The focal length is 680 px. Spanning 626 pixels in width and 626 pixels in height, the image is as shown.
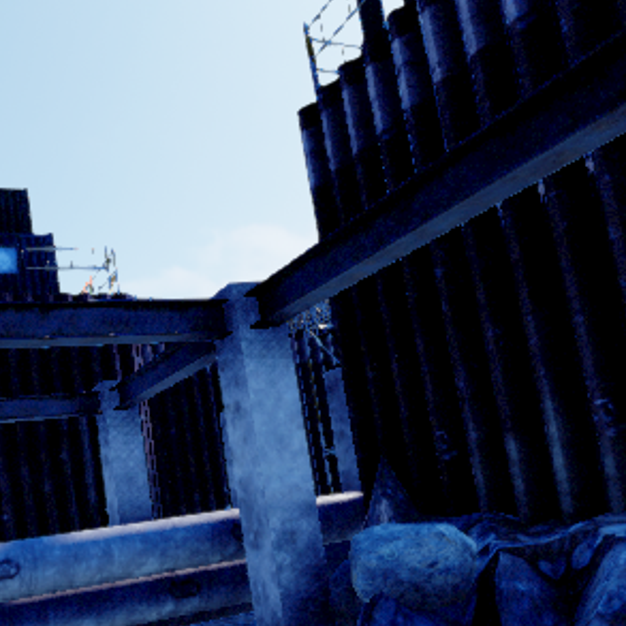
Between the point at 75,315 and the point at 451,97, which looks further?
the point at 451,97

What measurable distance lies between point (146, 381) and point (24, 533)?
6.57m

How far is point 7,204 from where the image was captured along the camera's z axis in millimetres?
21110

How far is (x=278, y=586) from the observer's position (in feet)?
21.8

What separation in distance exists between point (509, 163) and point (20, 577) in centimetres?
633

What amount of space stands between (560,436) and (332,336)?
1852 centimetres

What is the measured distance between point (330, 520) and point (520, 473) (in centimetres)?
301

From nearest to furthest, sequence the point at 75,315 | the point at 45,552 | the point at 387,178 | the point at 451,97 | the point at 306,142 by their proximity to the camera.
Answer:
1. the point at 75,315
2. the point at 45,552
3. the point at 451,97
4. the point at 387,178
5. the point at 306,142

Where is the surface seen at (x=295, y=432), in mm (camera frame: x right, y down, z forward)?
(-218, 1294, 7291)

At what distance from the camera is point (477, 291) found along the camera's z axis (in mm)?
7993

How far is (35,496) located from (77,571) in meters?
7.97

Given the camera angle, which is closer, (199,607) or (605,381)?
(605,381)

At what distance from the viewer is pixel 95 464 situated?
15424 mm

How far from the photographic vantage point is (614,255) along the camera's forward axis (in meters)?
6.79

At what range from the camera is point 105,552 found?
764 cm

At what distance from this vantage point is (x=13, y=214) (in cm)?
2113

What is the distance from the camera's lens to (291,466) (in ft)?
23.4

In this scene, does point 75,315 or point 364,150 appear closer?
point 75,315

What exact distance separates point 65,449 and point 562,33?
12.4 meters

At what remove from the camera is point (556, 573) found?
5.51 metres

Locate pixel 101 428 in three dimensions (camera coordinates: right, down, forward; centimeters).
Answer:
(-373, 202, 1141)

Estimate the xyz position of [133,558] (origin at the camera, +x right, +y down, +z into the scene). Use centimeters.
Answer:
(-219, 301, 780)

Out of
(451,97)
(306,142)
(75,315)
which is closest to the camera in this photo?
(75,315)
